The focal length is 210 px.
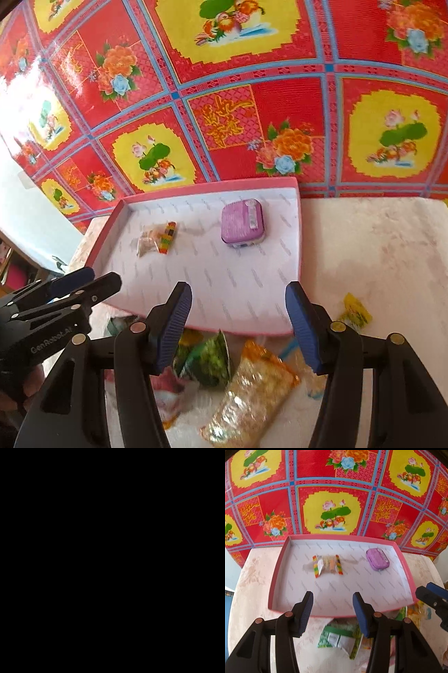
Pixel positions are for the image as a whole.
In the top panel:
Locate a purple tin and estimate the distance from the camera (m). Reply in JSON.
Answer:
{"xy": [243, 221], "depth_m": 0.230}

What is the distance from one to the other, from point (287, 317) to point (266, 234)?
9.4 cm

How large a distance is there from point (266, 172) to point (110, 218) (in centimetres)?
25.1

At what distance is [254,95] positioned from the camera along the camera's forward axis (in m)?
0.171

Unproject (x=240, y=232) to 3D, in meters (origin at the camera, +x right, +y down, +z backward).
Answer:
(0.017, 0.009, -0.221)

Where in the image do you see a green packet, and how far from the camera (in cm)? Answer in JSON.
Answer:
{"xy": [210, 362], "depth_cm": 13.6}

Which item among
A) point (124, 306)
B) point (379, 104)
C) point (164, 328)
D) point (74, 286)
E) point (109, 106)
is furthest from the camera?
point (124, 306)

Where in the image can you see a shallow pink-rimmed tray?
[294, 221]

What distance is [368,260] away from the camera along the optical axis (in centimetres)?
17.1

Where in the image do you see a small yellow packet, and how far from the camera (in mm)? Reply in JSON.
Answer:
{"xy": [355, 312], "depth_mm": 136}

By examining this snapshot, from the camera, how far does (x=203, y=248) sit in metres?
0.246

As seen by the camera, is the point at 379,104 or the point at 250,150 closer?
the point at 379,104

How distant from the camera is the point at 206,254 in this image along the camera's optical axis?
24.0 cm

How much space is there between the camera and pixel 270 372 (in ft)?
0.398

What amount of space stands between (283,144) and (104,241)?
287mm

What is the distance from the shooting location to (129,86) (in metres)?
0.177

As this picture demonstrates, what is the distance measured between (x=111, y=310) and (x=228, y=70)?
0.301 meters

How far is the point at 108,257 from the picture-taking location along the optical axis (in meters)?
0.294

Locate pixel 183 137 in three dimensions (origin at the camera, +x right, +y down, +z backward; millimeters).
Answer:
(-48, -98, -225)

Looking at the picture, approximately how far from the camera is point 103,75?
164 millimetres

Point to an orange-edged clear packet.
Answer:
(253, 390)

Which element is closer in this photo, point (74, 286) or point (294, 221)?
point (74, 286)
